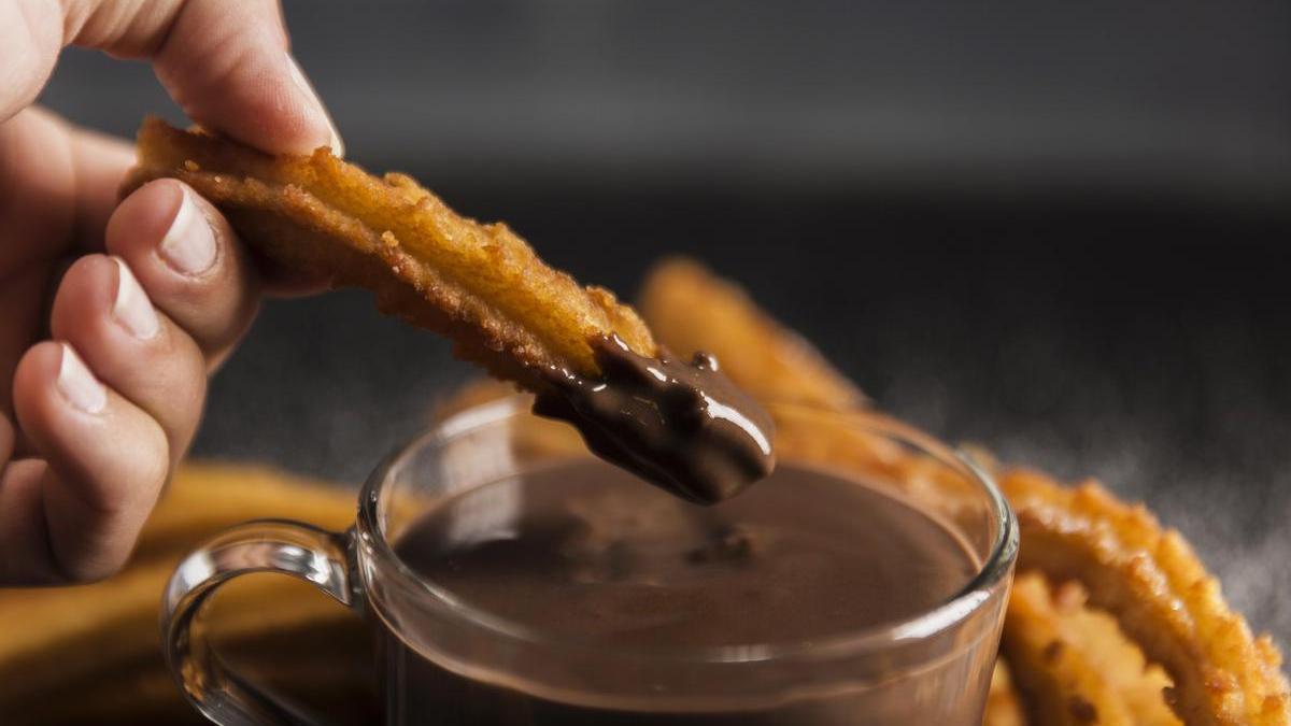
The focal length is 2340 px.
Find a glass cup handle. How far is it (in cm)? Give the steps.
Pixel: (221, 569)
Edges: (187, 698), (298, 522)
Size in the image = √((298 − 187)² + (698 − 522)²) = 208 px
Physical size ≈ 2.9 cm
Depth = focal length × physical size ÷ size in the image = 2340 × 2.9 ÷ 208 = 32.6 cm
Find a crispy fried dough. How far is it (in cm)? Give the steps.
Pixel: (400, 251)
Edges: (141, 139), (652, 355)
Size in the image = √((652 − 141)² + (355 − 139)²) = 555 px
Physical size ≈ 7.5 cm
Depth = focal length × physical size ÷ size in the image = 2340 × 7.5 ÷ 555 = 31.6 cm
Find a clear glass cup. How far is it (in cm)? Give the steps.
Pixel: (581, 674)
Edges: (168, 603), (1007, 591)
Size in the image = √((1007 − 168)² + (603 − 591)²) = 839 px
Physical size ≈ 11.1 cm
Depth = focal length × physical size ÷ size in the image = 2340 × 11.1 ÷ 839 = 31.0 cm
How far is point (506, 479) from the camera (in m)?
0.356
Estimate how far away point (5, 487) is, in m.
0.349
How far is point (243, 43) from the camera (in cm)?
33.9
